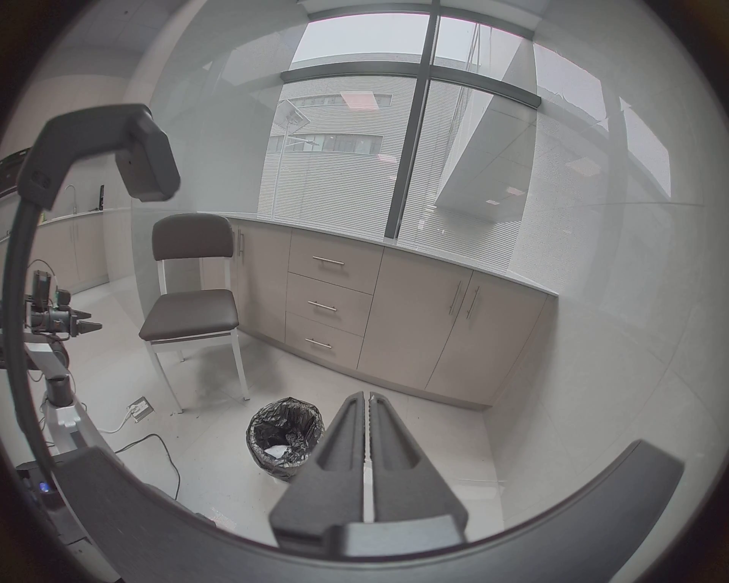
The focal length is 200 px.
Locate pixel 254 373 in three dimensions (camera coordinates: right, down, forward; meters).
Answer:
(-0.609, 0.454, 0.960)

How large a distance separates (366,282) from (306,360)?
67.8 centimetres

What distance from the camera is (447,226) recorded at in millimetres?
1140

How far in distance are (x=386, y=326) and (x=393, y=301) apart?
0.127 metres

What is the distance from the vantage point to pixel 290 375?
1019 millimetres

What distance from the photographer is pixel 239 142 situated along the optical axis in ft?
3.565

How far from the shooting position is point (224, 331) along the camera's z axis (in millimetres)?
628

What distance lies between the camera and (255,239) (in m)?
0.950

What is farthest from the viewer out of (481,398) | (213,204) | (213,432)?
(213,204)

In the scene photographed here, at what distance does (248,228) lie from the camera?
3.100ft

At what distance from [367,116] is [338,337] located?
1.426 meters

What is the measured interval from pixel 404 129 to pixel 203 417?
1.907 m

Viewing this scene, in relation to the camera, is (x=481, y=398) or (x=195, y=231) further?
(x=481, y=398)

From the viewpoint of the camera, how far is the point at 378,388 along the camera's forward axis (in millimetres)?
1067

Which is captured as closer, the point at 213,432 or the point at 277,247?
the point at 213,432

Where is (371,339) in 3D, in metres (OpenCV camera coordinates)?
(0.034, 0.229, 0.937)

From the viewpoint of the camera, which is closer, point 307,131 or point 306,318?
point 306,318

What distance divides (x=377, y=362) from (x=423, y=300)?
0.405 m

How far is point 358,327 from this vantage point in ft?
3.067

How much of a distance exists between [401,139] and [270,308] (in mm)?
1323

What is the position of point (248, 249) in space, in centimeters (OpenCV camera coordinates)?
(-64.2, -23.5, 98.1)

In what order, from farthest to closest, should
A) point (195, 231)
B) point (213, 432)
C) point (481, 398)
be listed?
point (481, 398)
point (195, 231)
point (213, 432)

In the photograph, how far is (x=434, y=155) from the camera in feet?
3.396
